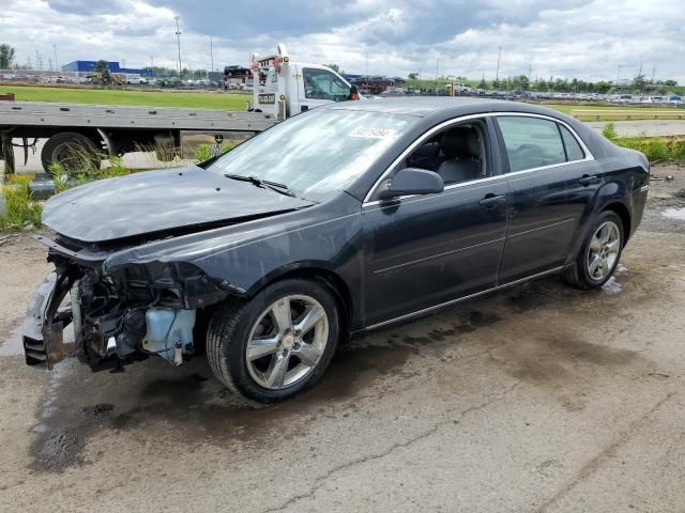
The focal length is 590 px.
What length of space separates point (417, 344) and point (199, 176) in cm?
191

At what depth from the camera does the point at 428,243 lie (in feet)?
12.1

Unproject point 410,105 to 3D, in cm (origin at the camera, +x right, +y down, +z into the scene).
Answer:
(48, -108, 420)

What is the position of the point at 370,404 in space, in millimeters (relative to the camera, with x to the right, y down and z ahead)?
(161, 840, 3354)

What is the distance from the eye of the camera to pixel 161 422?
314cm

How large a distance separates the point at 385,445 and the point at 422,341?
4.40ft

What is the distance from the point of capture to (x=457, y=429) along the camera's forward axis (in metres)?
3.13

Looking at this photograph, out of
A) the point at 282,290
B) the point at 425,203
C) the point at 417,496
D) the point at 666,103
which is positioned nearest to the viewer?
the point at 417,496

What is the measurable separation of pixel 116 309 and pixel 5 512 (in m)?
0.98

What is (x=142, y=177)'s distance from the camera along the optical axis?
159 inches

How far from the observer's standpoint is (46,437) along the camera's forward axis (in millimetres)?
3002

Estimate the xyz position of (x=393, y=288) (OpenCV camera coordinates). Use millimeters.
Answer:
(311, 193, 3617)

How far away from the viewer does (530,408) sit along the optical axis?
334 centimetres

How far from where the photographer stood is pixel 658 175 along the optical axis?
11688 mm

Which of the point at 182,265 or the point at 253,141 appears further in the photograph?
the point at 253,141

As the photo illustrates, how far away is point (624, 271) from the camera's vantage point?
5938 mm

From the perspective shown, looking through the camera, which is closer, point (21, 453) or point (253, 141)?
point (21, 453)

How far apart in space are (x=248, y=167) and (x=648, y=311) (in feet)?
11.3

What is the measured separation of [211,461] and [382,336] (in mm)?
1786

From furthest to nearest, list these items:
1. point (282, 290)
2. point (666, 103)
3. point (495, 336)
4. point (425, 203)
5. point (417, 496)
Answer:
point (666, 103) → point (495, 336) → point (425, 203) → point (282, 290) → point (417, 496)

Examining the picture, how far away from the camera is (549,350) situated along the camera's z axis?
162 inches

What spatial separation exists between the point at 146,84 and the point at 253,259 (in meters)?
83.4

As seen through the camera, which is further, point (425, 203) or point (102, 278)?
point (425, 203)
